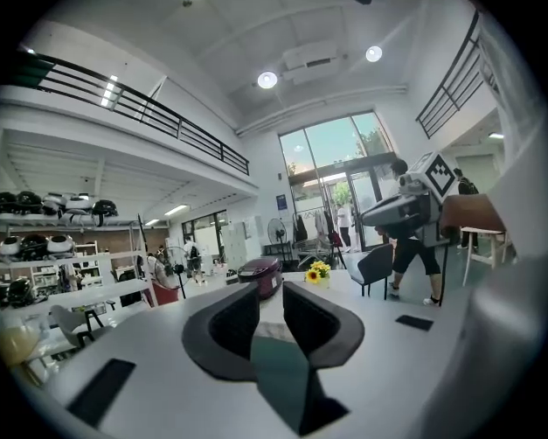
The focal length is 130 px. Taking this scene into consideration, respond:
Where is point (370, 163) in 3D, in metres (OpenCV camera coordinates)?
(2.968, -1.728, 3.389)

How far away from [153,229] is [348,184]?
7.791m

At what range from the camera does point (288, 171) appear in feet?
13.966

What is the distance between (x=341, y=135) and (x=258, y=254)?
4.712 m

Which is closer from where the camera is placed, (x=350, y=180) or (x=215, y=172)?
(x=215, y=172)

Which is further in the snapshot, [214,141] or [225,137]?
[225,137]

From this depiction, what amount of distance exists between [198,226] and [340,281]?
6.093 m

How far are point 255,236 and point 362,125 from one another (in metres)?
5.160

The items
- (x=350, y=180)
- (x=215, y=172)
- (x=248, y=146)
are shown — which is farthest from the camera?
(x=248, y=146)

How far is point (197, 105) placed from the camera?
103.13 inches

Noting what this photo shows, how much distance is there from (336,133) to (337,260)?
4.041 m

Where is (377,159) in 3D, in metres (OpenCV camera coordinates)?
(3.202, -1.845, 3.303)

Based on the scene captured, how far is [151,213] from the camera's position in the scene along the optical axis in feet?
12.306

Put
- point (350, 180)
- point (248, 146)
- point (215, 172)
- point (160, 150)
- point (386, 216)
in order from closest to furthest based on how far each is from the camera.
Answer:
point (386, 216), point (160, 150), point (215, 172), point (350, 180), point (248, 146)

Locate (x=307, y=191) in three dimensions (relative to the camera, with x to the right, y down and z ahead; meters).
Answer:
(1.049, -0.897, 4.058)

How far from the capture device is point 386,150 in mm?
3216

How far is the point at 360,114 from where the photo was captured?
343.5 centimetres

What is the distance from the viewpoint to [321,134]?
154.76 inches

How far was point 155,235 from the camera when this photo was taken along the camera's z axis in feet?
15.178

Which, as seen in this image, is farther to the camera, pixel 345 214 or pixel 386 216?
pixel 345 214

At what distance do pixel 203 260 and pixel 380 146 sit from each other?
7670 millimetres

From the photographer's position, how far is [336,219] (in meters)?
3.777

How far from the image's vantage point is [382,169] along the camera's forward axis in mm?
3279
